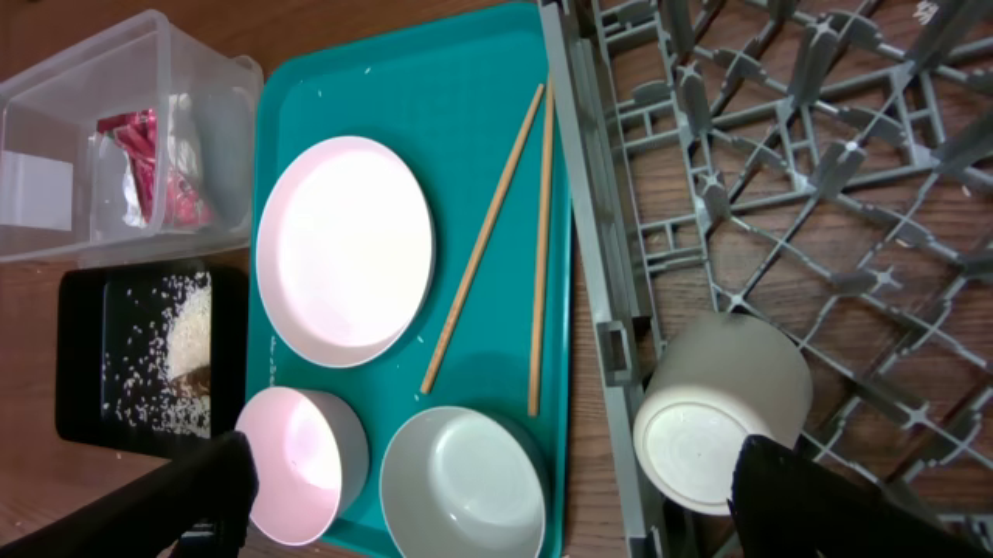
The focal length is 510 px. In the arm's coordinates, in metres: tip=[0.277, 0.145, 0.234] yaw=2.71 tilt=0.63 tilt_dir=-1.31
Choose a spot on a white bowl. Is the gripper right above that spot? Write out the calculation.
White bowl: at (346, 234)
Going straight down, the gripper lands at: (632, 367)
Gap right in the picture ≈ -0.247 m
Gap up in the picture ≈ 0.085 m
Picture right, in the arm's axes = (cos(yaw), sin(yaw)) = (cos(2.71), sin(2.71)) = (-0.908, 0.418)
Picture up, in the arm's axes = (-sin(yaw), cos(yaw)) = (-0.418, -0.908)
Move = gap right × picture right + gap up × picture up = -0.247 × (-0.908, 0.418) + 0.085 × (-0.418, -0.908) = (0.189, -0.180) m
New position = tip + move = (0.277, 0.145) + (0.189, -0.180) = (0.466, -0.035) m
Distance to move = √(0.189² + (-0.180)²) = 0.261 m
Lined up (within 0.02 m)? 0.261 ≥ 0.02, so no
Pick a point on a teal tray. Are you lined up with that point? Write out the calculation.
Teal tray: at (425, 87)
Going straight down, the gripper lands at: (632, 367)
Gap right in the picture ≈ -0.173 m
Gap up in the picture ≈ 0.198 m
Picture right, in the arm's axes = (cos(yaw), sin(yaw)) = (cos(2.71), sin(2.71)) = (-0.908, 0.418)
Picture up, in the arm's axes = (-sin(yaw), cos(yaw)) = (-0.418, -0.908)
Move = gap right × picture right + gap up × picture up = -0.173 × (-0.908, 0.418) + 0.198 × (-0.418, -0.908) = (0.074, -0.252) m
New position = tip + move = (0.277, 0.145) + (0.074, -0.252) = (0.351, -0.107) m
Distance to move = √(0.074² + (-0.252)²) = 0.263 m
Lined up (within 0.02 m)? 0.263 ≥ 0.02, so no
